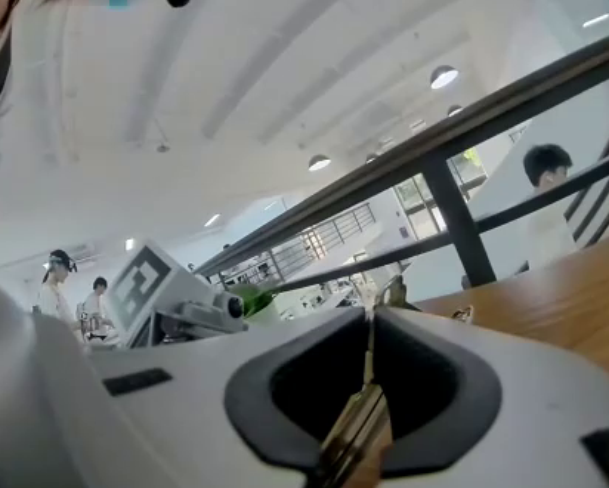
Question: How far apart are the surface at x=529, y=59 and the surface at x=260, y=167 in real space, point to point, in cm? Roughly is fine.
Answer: 653 cm

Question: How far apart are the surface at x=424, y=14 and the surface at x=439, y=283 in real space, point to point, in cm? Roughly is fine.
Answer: 459 cm

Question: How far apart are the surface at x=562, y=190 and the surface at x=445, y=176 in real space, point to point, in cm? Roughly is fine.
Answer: 25 cm

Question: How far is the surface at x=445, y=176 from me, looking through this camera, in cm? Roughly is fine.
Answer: 39 cm

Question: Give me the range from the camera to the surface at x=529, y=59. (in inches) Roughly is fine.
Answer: 58 in

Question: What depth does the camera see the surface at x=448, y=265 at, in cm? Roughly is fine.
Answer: 179 cm

